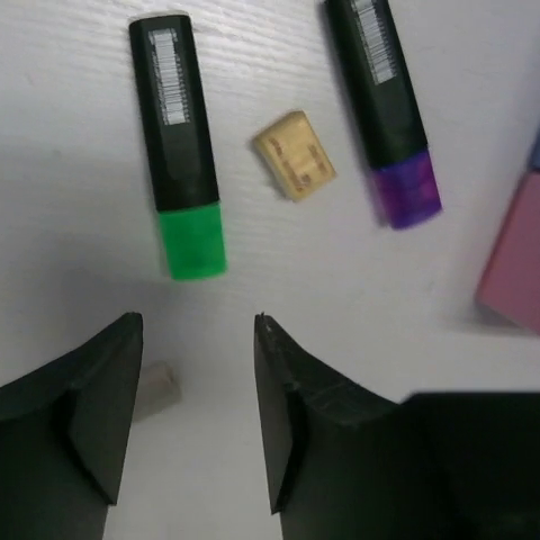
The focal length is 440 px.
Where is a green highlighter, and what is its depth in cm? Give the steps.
Pixel: (177, 132)
Endpoints: (148, 152), (210, 142)
Size in pixels = sqrt((210 - 148)**2 + (152 - 142)**2) = 63 px
Actual size ~ 2.5 cm
Distance = focal length * actual size / size in pixels = 440 * 2.5 / 63 = 17.5 cm
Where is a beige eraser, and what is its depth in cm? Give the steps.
Pixel: (289, 145)
Endpoints: (275, 122), (317, 188)
Size in pixels = sqrt((317 - 275)**2 + (188 - 122)**2) = 78 px
Actual size ~ 3.3 cm
Distance = focal length * actual size / size in pixels = 440 * 3.3 / 78 = 18.6 cm
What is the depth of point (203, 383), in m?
0.232
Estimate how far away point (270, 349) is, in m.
0.108
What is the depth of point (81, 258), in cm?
19.8
